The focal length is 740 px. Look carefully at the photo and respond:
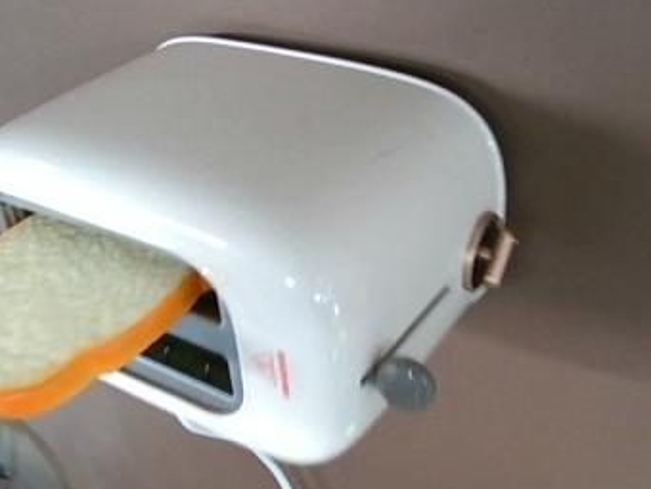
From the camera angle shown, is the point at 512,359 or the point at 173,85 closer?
the point at 173,85

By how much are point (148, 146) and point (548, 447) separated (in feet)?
0.96

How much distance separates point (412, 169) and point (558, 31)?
3.47 inches

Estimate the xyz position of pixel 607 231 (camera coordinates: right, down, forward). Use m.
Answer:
(0.135, -0.006, 0.351)

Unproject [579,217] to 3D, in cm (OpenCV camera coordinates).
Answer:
(12.2, -1.2, 35.6)

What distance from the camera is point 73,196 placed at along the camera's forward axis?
305mm

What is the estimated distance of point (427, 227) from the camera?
0.31m

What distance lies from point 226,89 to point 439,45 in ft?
0.34

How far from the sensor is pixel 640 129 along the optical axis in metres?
0.32

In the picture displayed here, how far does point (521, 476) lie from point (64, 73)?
408 mm

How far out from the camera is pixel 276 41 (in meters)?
0.41

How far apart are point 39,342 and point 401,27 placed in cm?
21.7

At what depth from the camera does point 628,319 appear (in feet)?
1.20

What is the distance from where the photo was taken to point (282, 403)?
0.29 metres

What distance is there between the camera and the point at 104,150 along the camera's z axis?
32.0 cm

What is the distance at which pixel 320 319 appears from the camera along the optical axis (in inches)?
10.29

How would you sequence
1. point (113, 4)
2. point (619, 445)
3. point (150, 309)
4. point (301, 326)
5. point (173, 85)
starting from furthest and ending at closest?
point (113, 4), point (619, 445), point (173, 85), point (150, 309), point (301, 326)

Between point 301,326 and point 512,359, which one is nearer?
point 301,326

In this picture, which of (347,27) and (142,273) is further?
(347,27)

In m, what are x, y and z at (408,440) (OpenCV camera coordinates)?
(0.059, 0.138, 0.507)

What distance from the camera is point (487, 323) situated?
418 mm

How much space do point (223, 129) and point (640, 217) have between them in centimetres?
19.3

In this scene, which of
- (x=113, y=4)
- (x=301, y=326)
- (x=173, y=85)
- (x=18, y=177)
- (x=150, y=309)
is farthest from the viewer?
(x=113, y=4)
